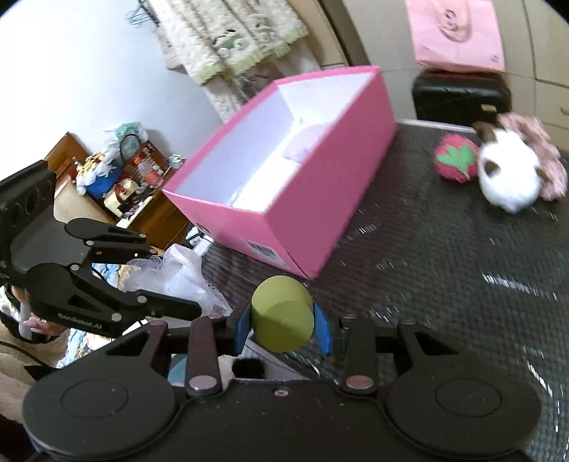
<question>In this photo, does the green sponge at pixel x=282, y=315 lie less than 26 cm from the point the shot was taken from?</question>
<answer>Yes.</answer>
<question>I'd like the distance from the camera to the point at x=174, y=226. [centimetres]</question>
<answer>Approx. 118.6 cm.</answer>
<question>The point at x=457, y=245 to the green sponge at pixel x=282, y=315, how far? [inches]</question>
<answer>Approx. 7.9 in.</answer>
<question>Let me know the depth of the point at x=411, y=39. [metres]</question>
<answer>Approx. 0.664 m.</answer>
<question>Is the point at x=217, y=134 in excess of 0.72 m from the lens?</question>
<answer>No.</answer>
